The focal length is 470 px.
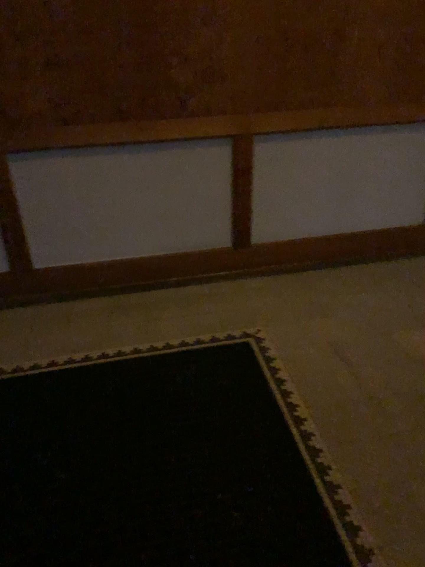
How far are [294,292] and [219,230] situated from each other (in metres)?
0.58

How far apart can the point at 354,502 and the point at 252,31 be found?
2089mm

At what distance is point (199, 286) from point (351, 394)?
3.81 feet

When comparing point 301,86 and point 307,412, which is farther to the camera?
point 301,86

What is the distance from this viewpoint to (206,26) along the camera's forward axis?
2.24m

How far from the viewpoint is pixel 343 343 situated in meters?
2.35

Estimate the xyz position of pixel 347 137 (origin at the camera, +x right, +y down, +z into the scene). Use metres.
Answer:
(0.77, -0.79, 2.67)

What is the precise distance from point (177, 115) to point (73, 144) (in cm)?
55

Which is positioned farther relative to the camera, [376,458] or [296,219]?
[296,219]

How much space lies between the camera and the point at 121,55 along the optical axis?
223 centimetres

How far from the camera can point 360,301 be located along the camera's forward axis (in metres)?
2.69

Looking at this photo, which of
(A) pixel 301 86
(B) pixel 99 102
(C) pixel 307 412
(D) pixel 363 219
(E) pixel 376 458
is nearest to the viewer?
(E) pixel 376 458

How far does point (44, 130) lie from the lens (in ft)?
7.62

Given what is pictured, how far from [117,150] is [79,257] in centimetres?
65

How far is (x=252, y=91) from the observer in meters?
2.42

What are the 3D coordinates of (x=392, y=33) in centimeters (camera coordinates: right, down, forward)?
(92, -125, 241)

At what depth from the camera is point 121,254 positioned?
2750 millimetres

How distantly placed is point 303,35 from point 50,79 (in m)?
1.24

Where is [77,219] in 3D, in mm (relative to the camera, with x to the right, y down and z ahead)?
(-738, -320, 2604)

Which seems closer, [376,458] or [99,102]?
[376,458]

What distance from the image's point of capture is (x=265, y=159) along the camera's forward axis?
2.65m

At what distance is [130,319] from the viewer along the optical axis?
2.58 m

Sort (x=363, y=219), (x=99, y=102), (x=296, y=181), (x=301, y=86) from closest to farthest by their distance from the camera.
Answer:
(x=99, y=102) < (x=301, y=86) < (x=296, y=181) < (x=363, y=219)
